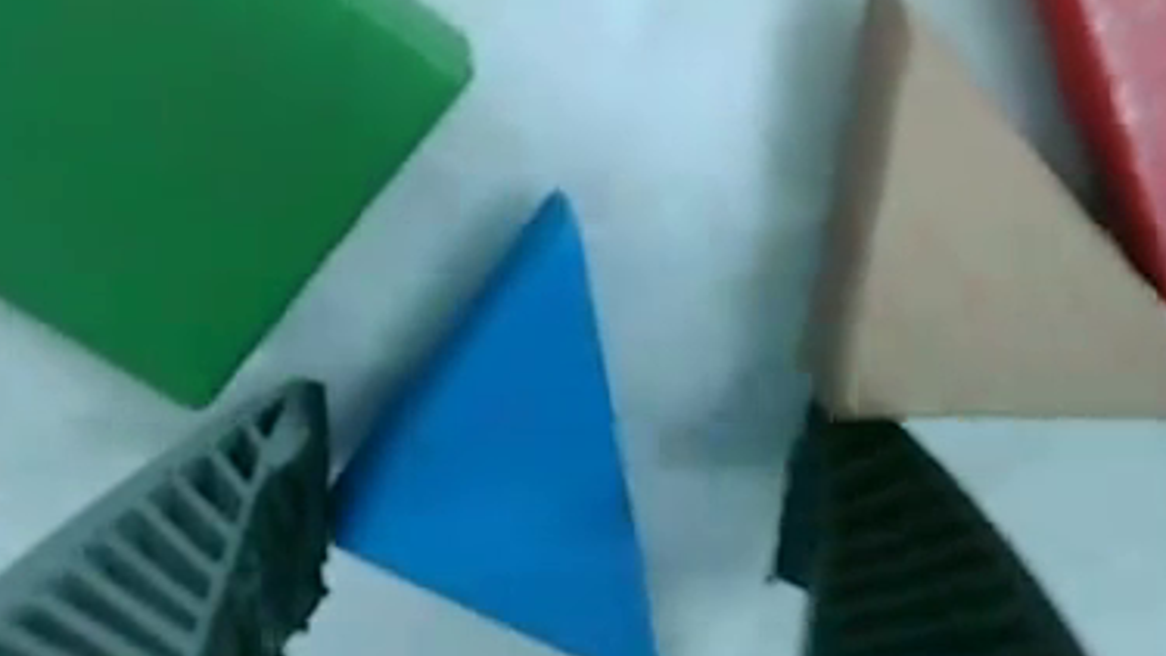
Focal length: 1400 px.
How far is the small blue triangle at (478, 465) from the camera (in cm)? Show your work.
Real span: about 2.4 cm
Endpoints: (337, 494), (617, 438)
Apparent span = sqrt((617 - 337)^2 + (494 - 438)^2) = 286 px
Distance = focal length * real span / apparent span = 1400 * 2.4 / 286 = 11.7 cm
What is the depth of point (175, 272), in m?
0.110
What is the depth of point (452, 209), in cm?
11.9
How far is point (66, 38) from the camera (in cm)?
10.3
